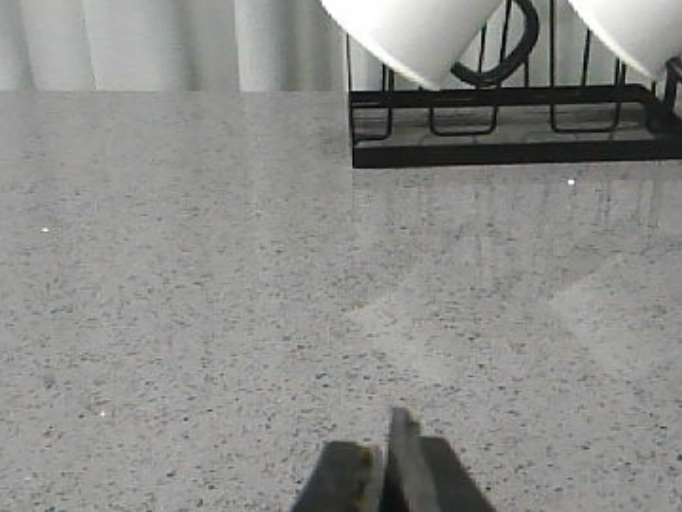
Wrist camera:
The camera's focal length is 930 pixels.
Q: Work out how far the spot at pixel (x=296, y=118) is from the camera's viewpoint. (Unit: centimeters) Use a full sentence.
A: The z-distance from the camera to the spot at pixel (x=296, y=118) is 70.7 cm.
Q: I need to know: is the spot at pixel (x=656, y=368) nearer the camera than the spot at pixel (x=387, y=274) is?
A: Yes.
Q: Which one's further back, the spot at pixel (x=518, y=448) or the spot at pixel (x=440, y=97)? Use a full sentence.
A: Between the spot at pixel (x=518, y=448) and the spot at pixel (x=440, y=97), the one lying at greater depth is the spot at pixel (x=440, y=97).
